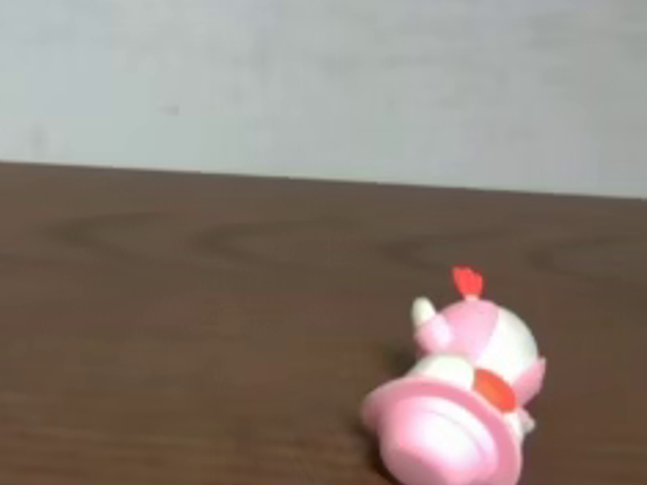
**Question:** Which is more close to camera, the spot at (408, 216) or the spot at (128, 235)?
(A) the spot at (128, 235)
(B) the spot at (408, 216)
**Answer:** A

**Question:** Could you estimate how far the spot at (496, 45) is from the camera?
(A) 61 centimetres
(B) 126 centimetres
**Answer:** A

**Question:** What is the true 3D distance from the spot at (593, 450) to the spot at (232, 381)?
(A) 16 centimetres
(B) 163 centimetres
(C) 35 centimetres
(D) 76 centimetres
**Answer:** A

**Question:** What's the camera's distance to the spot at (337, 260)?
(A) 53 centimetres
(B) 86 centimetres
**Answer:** A

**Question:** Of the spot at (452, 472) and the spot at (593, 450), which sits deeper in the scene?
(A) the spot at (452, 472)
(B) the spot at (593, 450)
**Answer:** B

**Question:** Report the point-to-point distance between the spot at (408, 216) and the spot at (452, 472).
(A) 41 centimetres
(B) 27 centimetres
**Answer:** B

